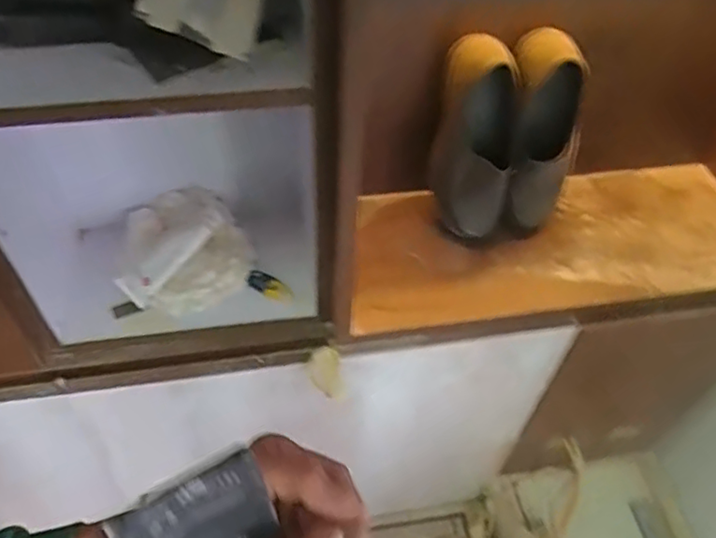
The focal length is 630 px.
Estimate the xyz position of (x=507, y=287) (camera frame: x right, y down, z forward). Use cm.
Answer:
(21.2, 2.6, 89.0)

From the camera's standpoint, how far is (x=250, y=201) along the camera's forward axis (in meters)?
0.939

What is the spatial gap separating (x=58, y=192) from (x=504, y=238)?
0.623m

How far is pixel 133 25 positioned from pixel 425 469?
93.2 cm

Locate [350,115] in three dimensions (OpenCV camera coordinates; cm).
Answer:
(-0.7, -14.5, 59.7)

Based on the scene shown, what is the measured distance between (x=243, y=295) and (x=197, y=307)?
0.208 ft

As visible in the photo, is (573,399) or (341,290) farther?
(573,399)

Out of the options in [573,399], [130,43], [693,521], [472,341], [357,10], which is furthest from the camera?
[693,521]

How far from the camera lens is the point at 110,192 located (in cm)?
86.1

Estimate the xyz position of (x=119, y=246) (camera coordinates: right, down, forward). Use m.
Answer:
(-0.340, -0.031, 0.897)

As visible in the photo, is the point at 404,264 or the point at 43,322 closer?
the point at 43,322

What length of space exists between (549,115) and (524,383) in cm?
41.6

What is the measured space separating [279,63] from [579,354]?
61.5 centimetres

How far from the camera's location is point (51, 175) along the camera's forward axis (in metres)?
0.802

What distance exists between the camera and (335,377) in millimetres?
815

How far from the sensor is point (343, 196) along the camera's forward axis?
2.151 feet

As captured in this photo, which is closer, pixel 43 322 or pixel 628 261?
pixel 43 322

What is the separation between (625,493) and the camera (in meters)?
1.309

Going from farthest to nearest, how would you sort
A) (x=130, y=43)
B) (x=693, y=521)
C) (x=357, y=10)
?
(x=693, y=521)
(x=130, y=43)
(x=357, y=10)

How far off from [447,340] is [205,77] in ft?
1.564

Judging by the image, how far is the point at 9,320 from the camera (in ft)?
2.397

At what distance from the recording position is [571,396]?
1027 millimetres

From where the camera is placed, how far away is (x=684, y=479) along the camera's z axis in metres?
1.241
